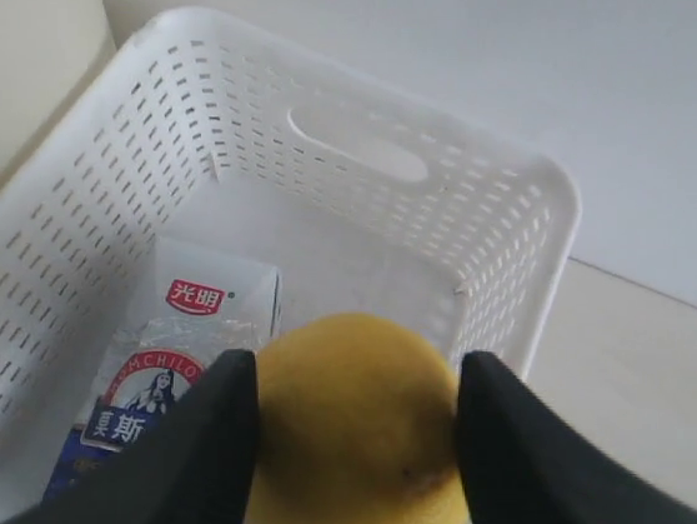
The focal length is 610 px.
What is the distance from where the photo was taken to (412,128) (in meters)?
0.193

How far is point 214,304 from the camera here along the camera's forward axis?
0.649ft

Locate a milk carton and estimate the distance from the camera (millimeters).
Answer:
(164, 375), 188 millimeters

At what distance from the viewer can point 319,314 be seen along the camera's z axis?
0.247m

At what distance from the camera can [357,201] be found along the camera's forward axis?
245mm

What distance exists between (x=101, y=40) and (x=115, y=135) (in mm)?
30

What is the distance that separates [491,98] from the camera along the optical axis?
0.644 feet

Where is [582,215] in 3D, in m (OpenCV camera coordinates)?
(0.090, -0.018, 0.236)

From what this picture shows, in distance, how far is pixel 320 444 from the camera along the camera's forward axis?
84 mm

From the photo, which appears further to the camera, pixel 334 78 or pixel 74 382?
pixel 74 382

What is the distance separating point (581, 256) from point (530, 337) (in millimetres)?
116

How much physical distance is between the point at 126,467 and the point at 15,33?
0.392ft

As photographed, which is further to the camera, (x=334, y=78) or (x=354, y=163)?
(x=354, y=163)

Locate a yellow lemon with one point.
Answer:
[357, 429]

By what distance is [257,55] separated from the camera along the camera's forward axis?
0.646 feet

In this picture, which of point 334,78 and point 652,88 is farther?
point 334,78

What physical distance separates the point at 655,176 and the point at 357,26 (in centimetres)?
10.8

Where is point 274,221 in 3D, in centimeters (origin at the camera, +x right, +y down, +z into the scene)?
(-3.2, -1.7, 26.0)

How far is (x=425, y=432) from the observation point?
0.088m
